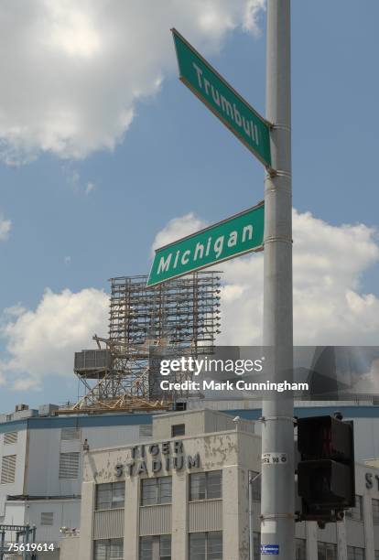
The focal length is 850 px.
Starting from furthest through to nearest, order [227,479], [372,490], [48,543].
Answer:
[48,543], [372,490], [227,479]

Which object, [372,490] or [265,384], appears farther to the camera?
[372,490]

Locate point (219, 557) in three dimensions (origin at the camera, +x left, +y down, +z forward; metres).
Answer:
(-1.63, 15.23, 46.44)

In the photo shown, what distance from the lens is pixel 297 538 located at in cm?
5006

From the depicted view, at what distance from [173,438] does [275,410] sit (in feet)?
146

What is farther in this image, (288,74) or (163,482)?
(163,482)

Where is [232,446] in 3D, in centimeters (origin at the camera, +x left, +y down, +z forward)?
(-239, 934, 4759)

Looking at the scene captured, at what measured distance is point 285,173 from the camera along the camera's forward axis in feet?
25.2

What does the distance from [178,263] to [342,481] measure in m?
2.76

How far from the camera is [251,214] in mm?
8031

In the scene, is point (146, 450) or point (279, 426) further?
point (146, 450)

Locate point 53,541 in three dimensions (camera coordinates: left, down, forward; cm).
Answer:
(1237, 2378, 7706)

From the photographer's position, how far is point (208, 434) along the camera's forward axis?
48.9 meters

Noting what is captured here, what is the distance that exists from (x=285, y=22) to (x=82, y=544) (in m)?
49.7

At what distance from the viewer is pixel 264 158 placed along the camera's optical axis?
24.9 ft

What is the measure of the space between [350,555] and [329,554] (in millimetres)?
2370

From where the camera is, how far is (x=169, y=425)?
175ft

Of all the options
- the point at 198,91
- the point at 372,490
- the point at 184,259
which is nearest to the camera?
the point at 198,91

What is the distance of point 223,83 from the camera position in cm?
725

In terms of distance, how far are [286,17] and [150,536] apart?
45.8m

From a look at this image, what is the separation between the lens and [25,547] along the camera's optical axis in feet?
218

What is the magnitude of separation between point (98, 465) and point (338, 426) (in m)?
48.2

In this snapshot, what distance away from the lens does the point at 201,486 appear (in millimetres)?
48656
